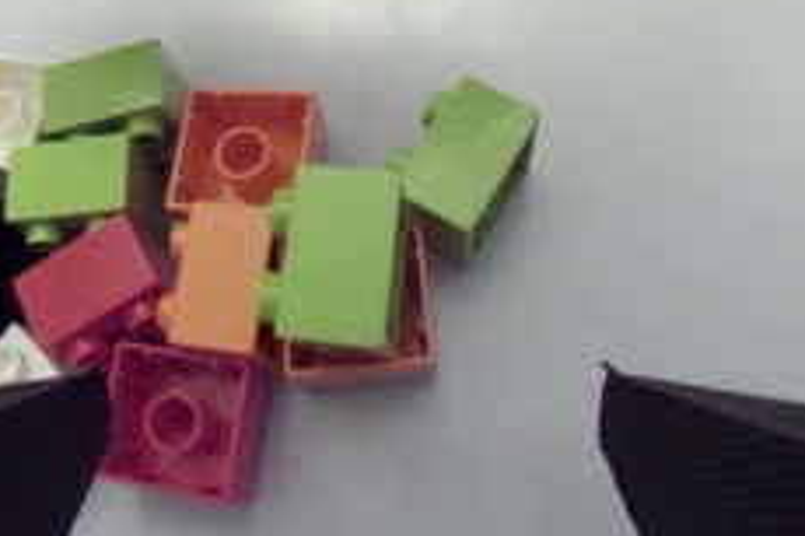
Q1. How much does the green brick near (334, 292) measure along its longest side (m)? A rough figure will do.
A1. 0.03 m

